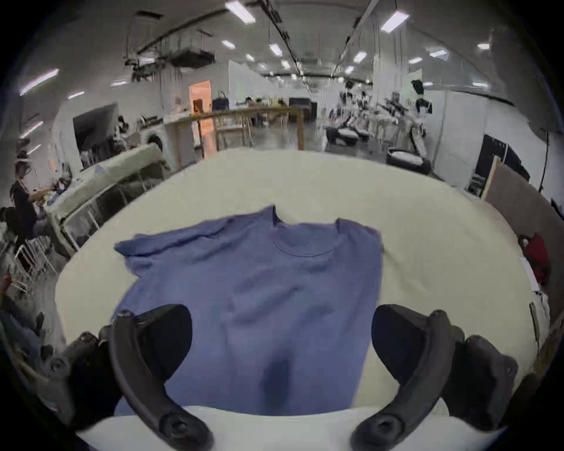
What's the depth to point 380,195 (m)? -> 0.480
Give me the range from the camera to point 245,199. Measure in m. -> 0.445
Does the gap between the lens and point 344,117 exceed 5 m? True or false? -> False.
Point 395,216 and point 224,87: which one is nearer to the camera? -> point 395,216
For point 209,157 and point 345,261, whose distance to the camera is larger? -> point 209,157
